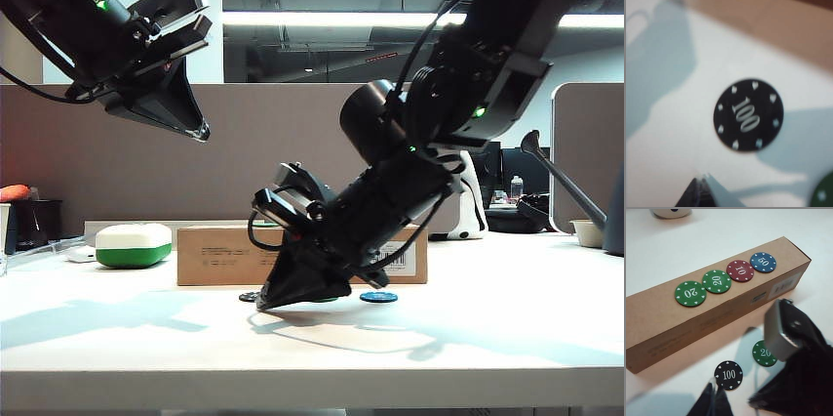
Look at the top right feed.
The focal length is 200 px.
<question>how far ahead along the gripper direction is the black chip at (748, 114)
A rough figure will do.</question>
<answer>23 mm in the pointing direction.</answer>
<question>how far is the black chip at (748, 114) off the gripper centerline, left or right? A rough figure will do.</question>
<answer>25 mm right to line up with the black chip at (748, 114).</answer>
